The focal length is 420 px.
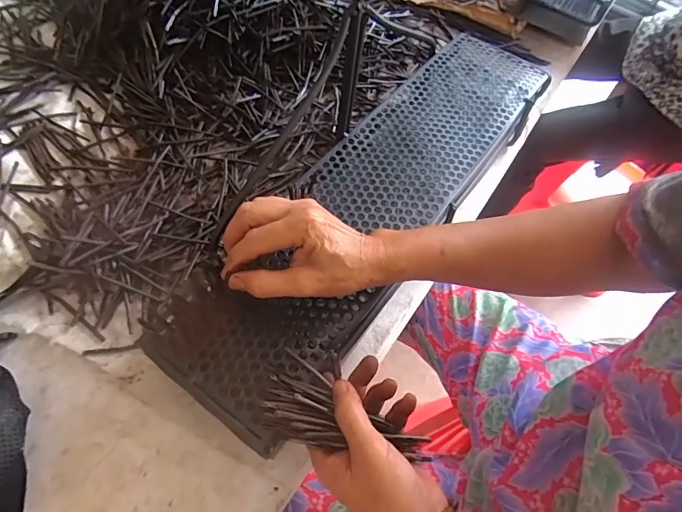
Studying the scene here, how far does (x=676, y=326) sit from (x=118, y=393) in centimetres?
45.1

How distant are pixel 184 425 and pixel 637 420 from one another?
0.353 metres

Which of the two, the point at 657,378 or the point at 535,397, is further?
the point at 535,397

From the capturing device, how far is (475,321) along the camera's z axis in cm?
55.0

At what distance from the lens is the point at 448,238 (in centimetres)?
34.9

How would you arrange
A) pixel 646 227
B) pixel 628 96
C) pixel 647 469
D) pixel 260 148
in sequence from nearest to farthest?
pixel 647 469, pixel 646 227, pixel 260 148, pixel 628 96

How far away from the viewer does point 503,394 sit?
0.464 m

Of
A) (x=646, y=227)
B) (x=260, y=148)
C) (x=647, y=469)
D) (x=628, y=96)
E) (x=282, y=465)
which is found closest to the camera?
(x=647, y=469)

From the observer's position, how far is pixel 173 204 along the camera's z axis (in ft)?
1.622

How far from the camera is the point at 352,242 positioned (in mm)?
331

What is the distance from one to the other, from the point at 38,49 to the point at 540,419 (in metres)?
0.760

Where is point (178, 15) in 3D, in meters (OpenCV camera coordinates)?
(-0.228, -0.335, 0.581)

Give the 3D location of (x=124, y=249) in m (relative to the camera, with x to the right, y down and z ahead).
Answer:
(-0.236, -0.007, 0.451)

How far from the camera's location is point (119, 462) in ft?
1.183

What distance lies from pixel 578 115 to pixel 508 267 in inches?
25.14

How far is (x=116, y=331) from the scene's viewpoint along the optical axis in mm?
423

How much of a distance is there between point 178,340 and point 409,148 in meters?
0.321

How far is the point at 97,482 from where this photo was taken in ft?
1.158

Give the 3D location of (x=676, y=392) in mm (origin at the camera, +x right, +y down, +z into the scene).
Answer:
(197, 80, 251)

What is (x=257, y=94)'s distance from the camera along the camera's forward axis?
586 millimetres

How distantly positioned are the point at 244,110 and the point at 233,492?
1.516 ft

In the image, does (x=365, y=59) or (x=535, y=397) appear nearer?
(x=535, y=397)

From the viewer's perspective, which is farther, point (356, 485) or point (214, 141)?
point (214, 141)
